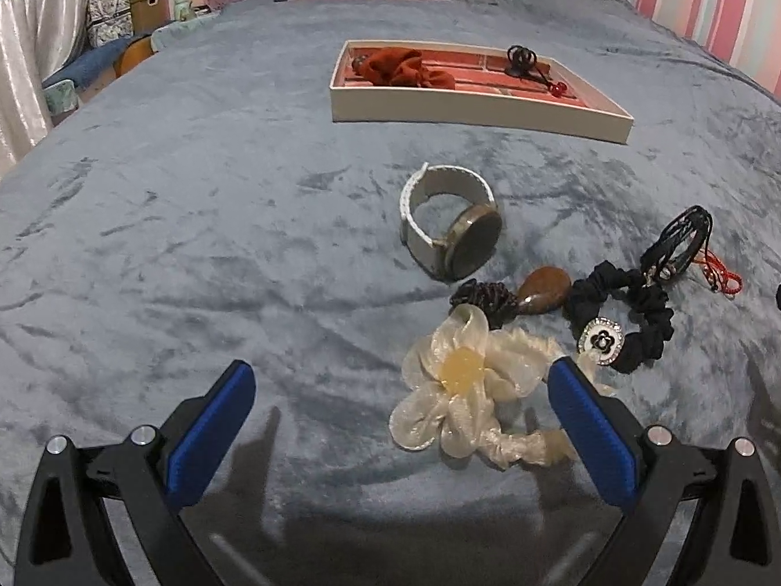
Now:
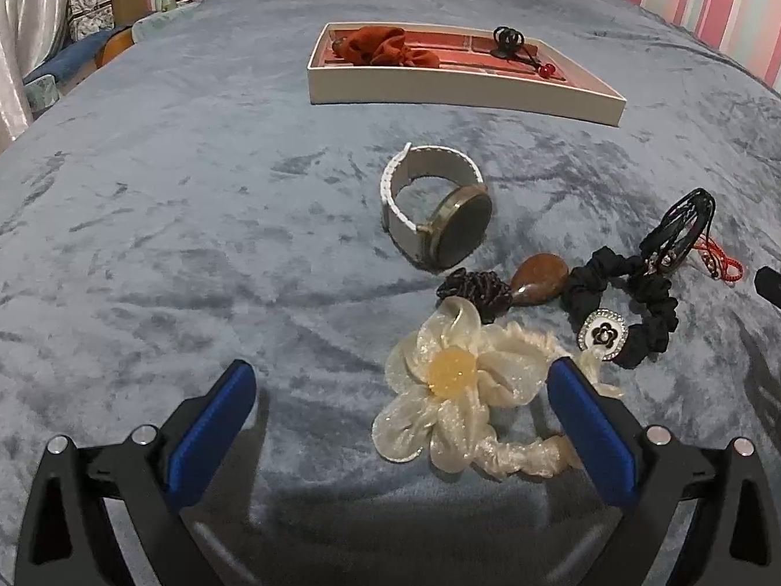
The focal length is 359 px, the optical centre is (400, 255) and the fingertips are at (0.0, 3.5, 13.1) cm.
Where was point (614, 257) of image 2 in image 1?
[614, 270]
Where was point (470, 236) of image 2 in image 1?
[481, 250]
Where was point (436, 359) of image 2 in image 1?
[447, 358]
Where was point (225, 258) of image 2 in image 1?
[255, 265]
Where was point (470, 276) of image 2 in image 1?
[480, 286]
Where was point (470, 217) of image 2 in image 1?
[481, 233]
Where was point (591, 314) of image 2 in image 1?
[590, 322]
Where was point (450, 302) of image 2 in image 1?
[461, 309]
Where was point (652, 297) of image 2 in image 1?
[650, 307]
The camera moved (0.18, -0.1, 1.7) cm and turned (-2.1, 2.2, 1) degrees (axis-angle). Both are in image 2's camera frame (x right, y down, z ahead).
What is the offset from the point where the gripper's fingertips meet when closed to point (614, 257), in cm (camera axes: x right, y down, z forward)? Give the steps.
Match in image 1: (614, 270)
Lens distortion: too large to triangulate
Depth by eye: about 16.4 cm
Right of the camera: about 11.2 cm
Down from the camera: about 0.1 cm
Offset = (right, down, depth) - fingertips = (11.2, 0.1, 16.4) - (0.0, 3.5, 13.1) = (11.2, -3.4, 3.3) cm
If I closed now, would that point be between the fingertips? no
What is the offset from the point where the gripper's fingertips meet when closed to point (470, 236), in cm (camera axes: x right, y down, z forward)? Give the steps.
Match in image 1: (481, 250)
Lens distortion: small
Without the rotation = (481, 250) rotated by (2.1, -2.2, -1) degrees = (467, 236)
Disparity in x = 467 - 470 = -3 px, too small to triangulate
Depth by eye: about 17.6 cm
Right of the camera = (x - centre x) * depth / focal length = (470 - 400) * 17.6 / 359 = 3.4 cm
Down from the camera = (y - centre y) * depth / focal length = (236 - 255) * 17.6 / 359 = -0.9 cm
Offset = (right, down, depth) - fingertips = (3.4, -0.9, 17.6) - (0.0, 3.5, 13.1) = (3.4, -4.4, 4.5) cm
If I closed now, would that point be between the fingertips? no
